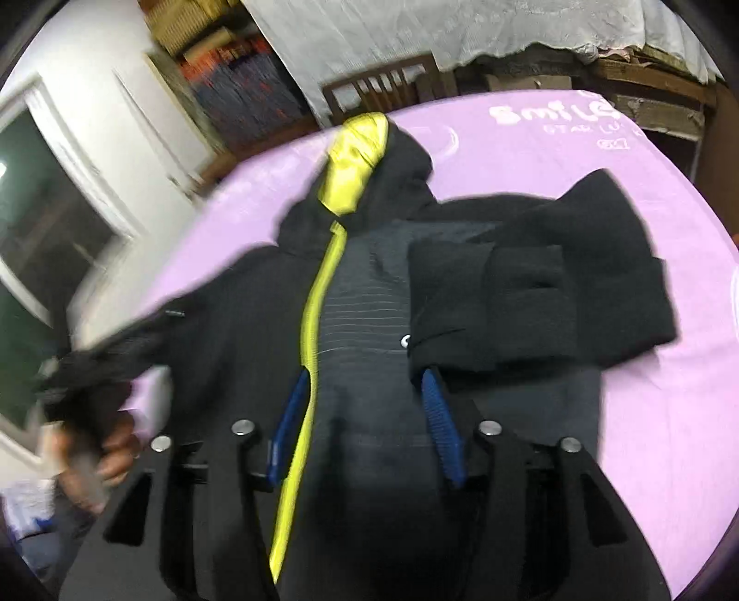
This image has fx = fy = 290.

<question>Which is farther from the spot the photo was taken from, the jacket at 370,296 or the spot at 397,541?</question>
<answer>jacket at 370,296</answer>
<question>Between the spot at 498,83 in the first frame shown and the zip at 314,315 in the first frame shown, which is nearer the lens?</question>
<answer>zip at 314,315 in the first frame shown</answer>
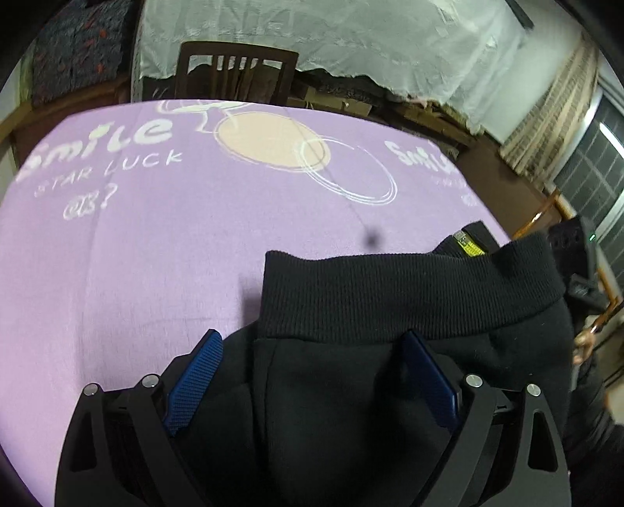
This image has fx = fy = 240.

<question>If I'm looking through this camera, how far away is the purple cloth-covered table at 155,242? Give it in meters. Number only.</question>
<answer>0.145</answer>
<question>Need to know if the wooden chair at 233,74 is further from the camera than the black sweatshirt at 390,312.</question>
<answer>yes</answer>
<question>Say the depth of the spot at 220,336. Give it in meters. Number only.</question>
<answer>0.108</answer>
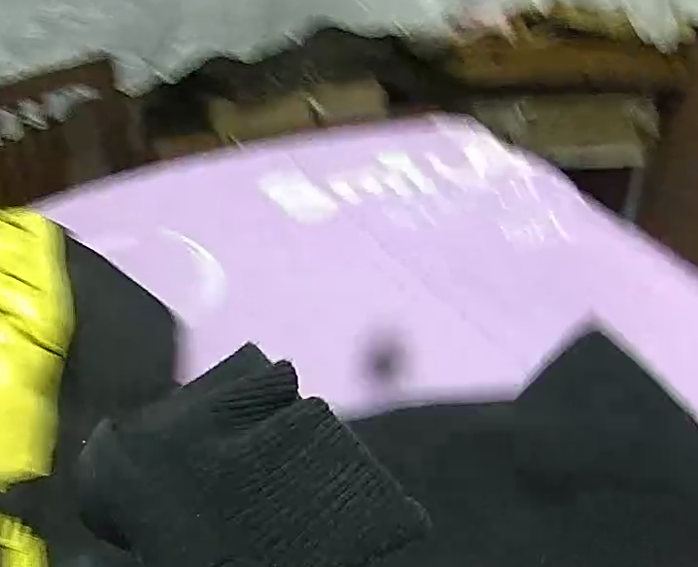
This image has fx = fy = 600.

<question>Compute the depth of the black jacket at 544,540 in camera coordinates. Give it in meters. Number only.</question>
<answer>0.176</answer>
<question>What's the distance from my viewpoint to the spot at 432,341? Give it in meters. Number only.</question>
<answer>0.321</answer>
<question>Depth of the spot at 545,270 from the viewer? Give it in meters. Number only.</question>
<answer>0.392</answer>
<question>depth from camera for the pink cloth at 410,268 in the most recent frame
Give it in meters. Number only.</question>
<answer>0.388</answer>
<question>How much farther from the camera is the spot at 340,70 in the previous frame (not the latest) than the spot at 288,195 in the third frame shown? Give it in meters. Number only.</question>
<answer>0.264</answer>
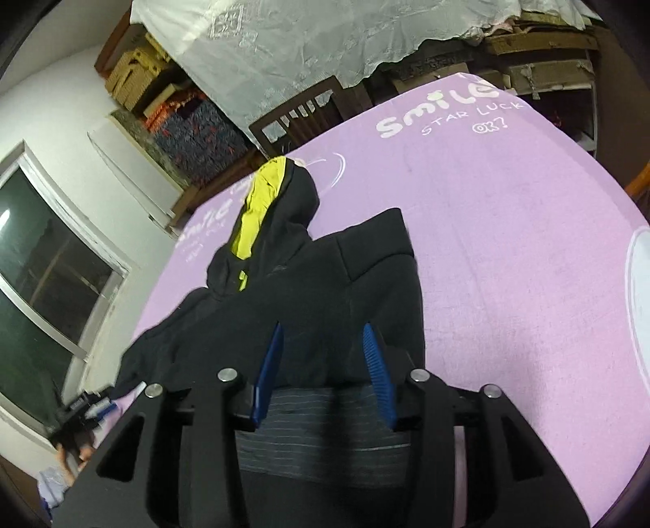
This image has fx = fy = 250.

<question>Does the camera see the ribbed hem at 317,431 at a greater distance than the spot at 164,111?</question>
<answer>no</answer>
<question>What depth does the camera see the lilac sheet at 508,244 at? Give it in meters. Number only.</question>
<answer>0.161</answer>
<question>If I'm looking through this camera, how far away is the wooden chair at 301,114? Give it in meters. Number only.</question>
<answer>0.795</answer>
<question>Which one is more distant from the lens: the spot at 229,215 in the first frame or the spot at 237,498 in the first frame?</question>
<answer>spot at 229,215 in the first frame</answer>
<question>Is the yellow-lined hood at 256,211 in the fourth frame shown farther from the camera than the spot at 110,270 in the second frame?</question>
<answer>yes</answer>
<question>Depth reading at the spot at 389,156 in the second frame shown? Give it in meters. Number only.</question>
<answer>0.380</answer>
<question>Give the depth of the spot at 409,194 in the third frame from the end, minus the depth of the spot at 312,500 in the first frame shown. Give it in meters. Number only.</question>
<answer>0.188</answer>
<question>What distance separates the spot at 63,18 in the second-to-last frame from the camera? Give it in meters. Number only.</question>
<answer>0.842</answer>
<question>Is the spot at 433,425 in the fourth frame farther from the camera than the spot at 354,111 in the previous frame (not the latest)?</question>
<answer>no</answer>
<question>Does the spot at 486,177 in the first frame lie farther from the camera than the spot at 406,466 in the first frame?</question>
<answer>yes</answer>
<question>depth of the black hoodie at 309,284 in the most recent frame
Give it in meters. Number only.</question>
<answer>0.231</answer>
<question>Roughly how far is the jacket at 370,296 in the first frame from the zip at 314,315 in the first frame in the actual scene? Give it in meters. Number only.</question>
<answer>0.046</answer>
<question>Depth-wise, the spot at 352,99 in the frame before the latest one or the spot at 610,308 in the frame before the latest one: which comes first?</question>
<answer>spot at 610,308 in the frame before the latest one</answer>
